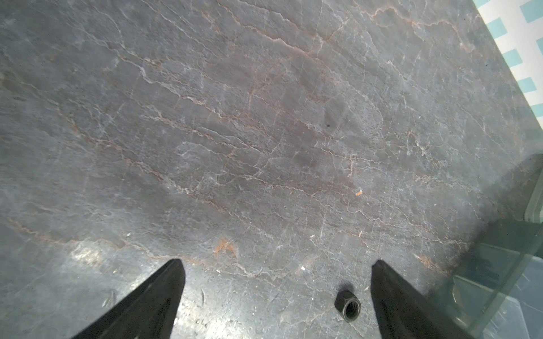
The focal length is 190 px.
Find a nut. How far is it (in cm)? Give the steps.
Location: (348, 304)
Endpoints: (339, 311), (357, 298)
Span in pixels = √((357 − 339)² + (311 − 298)²) = 22 px
Real span ≈ 2.1 cm
Distance = focal length × real span / span in pixels = 190 × 2.1 / 22 = 18.1 cm
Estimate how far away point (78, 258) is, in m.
0.120
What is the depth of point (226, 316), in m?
0.149
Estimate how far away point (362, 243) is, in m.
0.197
